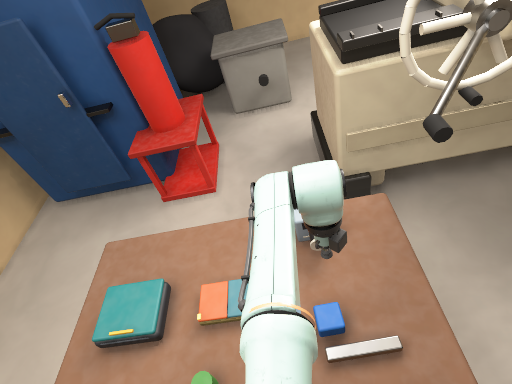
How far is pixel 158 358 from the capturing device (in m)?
0.947

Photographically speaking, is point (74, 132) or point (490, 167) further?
point (74, 132)

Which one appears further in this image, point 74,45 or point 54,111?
point 54,111

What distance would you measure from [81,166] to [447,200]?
9.107 ft

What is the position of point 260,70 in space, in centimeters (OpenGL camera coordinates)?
(4.5, 121.0, -308.6)

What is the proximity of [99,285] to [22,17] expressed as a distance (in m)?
1.779

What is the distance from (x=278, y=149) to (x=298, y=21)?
8.472 ft

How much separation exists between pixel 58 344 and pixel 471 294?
2436mm

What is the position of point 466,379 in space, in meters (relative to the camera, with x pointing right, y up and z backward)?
(0.508, -0.452, -0.747)

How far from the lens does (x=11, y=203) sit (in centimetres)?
272.3

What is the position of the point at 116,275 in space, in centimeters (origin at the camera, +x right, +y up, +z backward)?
(-54.4, -32.6, -120.9)

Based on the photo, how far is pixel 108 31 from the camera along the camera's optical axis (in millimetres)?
1949

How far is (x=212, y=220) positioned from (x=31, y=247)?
162.8 centimetres

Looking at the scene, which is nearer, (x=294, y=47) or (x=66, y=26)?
(x=66, y=26)

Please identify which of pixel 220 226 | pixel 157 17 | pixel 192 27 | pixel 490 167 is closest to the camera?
pixel 220 226

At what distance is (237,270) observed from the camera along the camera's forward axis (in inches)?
43.39

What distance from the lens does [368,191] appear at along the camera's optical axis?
6.786ft

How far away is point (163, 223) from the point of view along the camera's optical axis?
2502mm

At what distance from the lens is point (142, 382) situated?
35.79 inches

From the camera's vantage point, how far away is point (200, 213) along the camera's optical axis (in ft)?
8.160

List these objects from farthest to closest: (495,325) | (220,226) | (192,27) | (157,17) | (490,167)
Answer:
1. (157,17)
2. (192,27)
3. (490,167)
4. (495,325)
5. (220,226)

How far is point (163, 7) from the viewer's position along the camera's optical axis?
165.29 inches

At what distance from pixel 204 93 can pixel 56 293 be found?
277.2 centimetres
